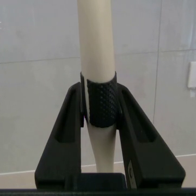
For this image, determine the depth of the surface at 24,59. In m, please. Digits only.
0.531

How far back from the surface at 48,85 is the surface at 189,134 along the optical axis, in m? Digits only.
0.137

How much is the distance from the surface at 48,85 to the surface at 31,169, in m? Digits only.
0.318

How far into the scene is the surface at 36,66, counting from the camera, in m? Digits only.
0.543

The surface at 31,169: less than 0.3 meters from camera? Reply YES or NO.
NO

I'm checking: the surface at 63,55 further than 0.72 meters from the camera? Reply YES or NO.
NO

